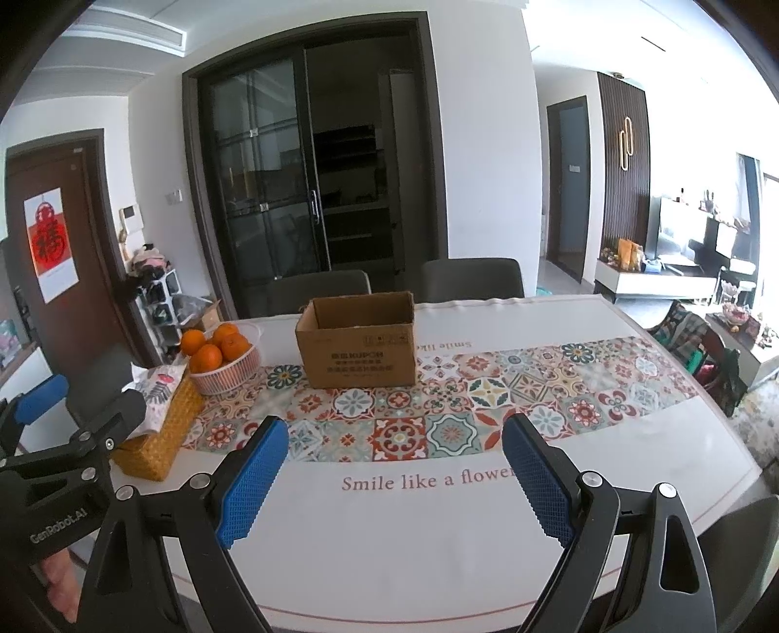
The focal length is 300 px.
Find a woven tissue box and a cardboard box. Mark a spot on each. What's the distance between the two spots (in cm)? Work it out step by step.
Woven tissue box: pixel (158, 456), depth ≈ 41.1 cm
Cardboard box: pixel (353, 341), depth ≈ 56.7 cm
Offset across the image ≈ 43.6 cm
Depth offset = 56.7 - 41.1 = 15.6 cm
Distance = √(offset across the image² + depth offset²) = √(43.6² + 15.6²) = 46.3 cm
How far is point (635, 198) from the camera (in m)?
2.035
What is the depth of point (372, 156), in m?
3.190
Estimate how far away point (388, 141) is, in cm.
157.5
